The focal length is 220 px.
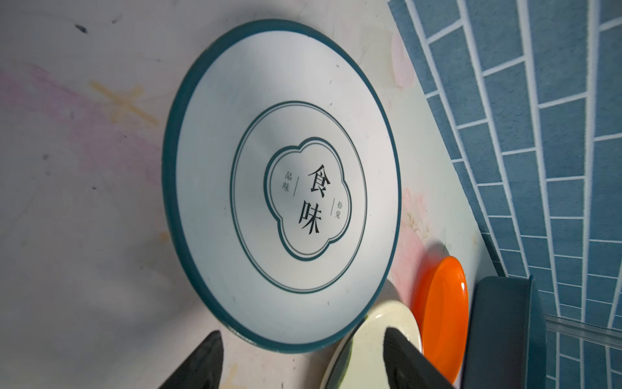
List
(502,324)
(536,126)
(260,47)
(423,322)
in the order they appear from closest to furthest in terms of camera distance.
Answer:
1. (260,47)
2. (423,322)
3. (536,126)
4. (502,324)

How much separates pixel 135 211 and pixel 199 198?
0.084 ft

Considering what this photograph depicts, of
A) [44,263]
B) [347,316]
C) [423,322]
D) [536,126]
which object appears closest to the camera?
[44,263]

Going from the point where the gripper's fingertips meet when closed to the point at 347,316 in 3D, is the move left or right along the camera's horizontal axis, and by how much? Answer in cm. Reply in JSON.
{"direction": "right", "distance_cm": 3.2}

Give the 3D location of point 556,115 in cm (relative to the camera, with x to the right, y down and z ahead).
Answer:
(29.4, -10.6, 25.3)

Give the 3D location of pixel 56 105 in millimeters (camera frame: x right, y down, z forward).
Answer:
(-89, -37, 79)

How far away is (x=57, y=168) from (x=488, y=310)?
51.5 cm

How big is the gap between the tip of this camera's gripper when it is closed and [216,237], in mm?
59

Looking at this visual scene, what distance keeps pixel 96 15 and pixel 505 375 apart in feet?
1.71

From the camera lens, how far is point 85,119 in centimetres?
8.4

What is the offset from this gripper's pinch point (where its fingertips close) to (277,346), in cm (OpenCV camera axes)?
(-1.3, 1.5, 2.1)

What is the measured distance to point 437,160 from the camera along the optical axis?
0.968 ft

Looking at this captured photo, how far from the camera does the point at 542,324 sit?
1.649 feet

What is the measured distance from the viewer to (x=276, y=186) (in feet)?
0.44

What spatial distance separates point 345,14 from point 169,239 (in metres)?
0.21

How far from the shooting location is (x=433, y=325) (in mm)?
272

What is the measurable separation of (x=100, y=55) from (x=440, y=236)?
0.36m

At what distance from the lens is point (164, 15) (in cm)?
10.1

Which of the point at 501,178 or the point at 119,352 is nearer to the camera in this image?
the point at 119,352

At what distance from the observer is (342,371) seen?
16.0 centimetres

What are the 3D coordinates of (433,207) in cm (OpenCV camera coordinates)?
(17.4, -0.6, 28.9)

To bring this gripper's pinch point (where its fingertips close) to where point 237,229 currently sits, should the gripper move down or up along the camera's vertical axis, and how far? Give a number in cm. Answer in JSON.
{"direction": "up", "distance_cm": 4.2}

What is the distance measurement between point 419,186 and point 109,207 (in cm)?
28.1

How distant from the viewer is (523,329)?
318 millimetres

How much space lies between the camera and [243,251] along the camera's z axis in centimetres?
11.8

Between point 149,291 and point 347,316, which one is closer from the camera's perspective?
point 149,291

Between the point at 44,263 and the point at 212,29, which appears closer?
the point at 44,263
